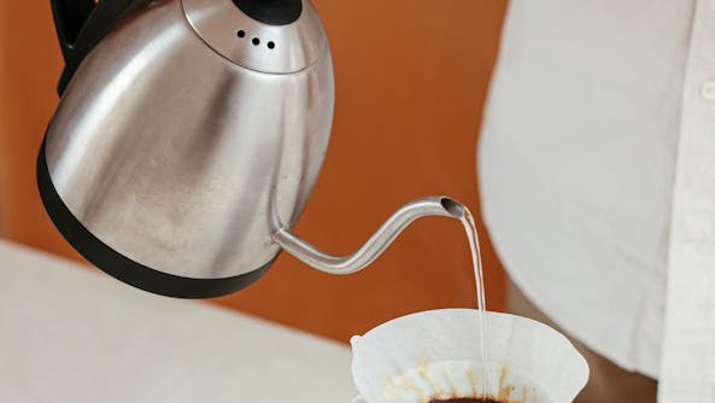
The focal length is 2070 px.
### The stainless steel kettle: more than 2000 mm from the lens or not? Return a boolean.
False

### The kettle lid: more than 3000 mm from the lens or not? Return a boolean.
False

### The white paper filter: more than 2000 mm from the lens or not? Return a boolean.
False

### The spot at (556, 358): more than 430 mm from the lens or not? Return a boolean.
True

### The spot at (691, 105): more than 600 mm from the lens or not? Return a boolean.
True

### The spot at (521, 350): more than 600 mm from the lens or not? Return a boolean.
True

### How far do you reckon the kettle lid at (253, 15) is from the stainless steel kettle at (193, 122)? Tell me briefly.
~64 mm

